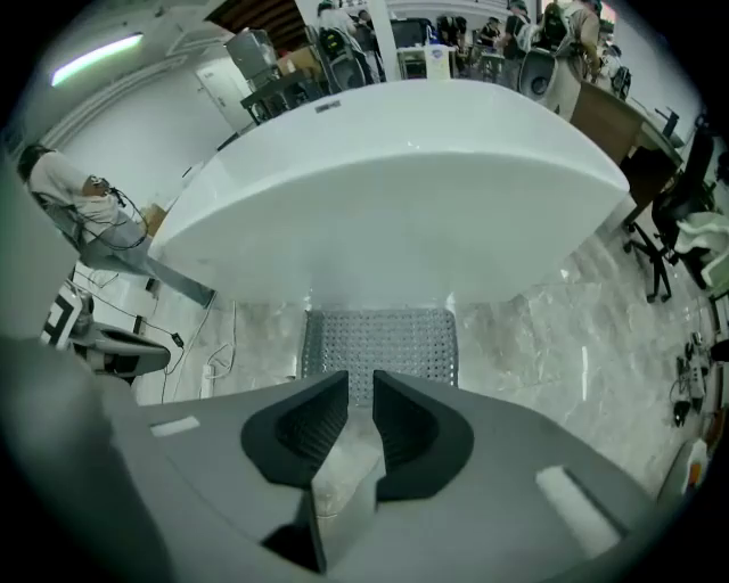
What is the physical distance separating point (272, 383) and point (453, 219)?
88.7 cm

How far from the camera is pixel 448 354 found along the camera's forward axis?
1.828 feet

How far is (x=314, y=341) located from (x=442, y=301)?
54.3 centimetres

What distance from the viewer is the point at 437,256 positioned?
371mm

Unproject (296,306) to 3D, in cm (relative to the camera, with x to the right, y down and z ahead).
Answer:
(-32.4, 9.5, 78.9)

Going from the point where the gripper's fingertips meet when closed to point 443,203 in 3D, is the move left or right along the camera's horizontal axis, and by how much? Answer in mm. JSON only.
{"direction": "right", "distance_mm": 127}

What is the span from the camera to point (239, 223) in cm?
28.6

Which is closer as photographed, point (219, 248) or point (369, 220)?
point (369, 220)

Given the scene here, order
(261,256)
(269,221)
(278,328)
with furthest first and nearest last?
1. (278,328)
2. (261,256)
3. (269,221)

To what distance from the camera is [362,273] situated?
469 mm

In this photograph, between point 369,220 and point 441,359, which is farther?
point 441,359

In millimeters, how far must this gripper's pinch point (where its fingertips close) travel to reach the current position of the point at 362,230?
257

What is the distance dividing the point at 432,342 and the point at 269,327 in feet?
2.45

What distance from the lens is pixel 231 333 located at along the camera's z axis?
828 mm

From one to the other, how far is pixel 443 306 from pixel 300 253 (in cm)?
54.7

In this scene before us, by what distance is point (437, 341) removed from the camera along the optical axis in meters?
0.59

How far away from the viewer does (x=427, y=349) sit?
58.7 centimetres

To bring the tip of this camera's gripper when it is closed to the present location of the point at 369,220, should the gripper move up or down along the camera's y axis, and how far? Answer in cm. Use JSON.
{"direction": "up", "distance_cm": 16.8}

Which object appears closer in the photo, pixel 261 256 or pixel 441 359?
pixel 261 256

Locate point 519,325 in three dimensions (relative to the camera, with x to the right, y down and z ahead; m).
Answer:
(0.612, 0.150, 0.535)

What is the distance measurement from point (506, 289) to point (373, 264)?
18.99 inches

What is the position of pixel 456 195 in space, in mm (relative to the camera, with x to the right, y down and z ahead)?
(133, -133, 216)

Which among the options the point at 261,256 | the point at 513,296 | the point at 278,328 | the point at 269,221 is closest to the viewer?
the point at 269,221

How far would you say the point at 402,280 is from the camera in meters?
0.50

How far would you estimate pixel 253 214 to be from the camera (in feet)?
0.87

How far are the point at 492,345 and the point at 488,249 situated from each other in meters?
0.42

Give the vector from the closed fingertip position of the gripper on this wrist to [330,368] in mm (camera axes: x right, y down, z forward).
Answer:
(-126, 270, 533)
